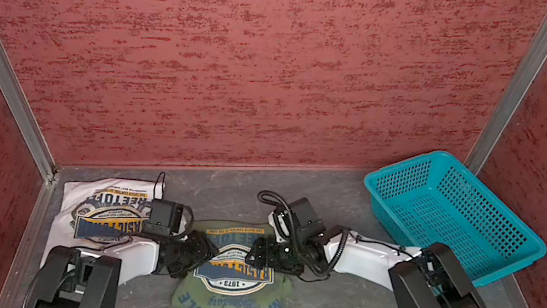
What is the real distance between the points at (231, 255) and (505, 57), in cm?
78.2
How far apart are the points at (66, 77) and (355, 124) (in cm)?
73.1
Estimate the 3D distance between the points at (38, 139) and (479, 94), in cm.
114.0
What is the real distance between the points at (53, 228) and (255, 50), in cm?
63.3
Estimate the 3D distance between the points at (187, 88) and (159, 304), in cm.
51.5
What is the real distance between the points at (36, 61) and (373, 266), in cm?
86.8
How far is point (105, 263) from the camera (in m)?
0.561
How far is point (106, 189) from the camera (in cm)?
113.1
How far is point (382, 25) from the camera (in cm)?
94.7
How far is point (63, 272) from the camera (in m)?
0.557
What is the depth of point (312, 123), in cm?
114.9
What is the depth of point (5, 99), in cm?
105.7
